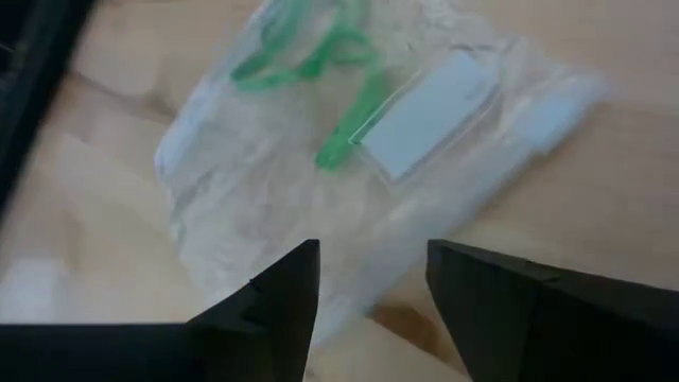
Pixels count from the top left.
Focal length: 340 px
is the camera less than 30 cm away from the surface at (445, 76)
(A) No
(B) Yes
=> B
Is distance camera to the surface at (169, 25) smaller than 10 cm?
(A) No
(B) Yes
=> A
What's the camera's distance to the surface at (561, 63)?
(A) 21.4 cm
(B) 9.9 cm
=> B
What is the direct line distance between the surface at (169, 25) and the surface at (297, 47)?
(A) 51.9 cm
(B) 26.9 cm
(C) 13.9 cm
(D) 100.1 cm
=> C
Is the surface at (178, 258) less than 8 cm from the camera?
(A) No
(B) Yes
=> A
What depth would a depth sensor at the camera report for the surface at (161, 210)?
(A) 10.7 cm
(B) 5.9 cm
(C) 3.3 cm
(D) 19.5 cm
=> D
how far away is the surface at (297, 47) from the camera in this shot
(A) 16.5 cm
(B) 32.2 cm
(C) 8.5 cm
(D) 4.4 cm
=> A
For the log: distance between the surface at (178, 258) and the surface at (445, 76)?
(A) 7.1 cm
(B) 32.4 cm
(C) 3.3 cm
(D) 15.2 cm
=> D
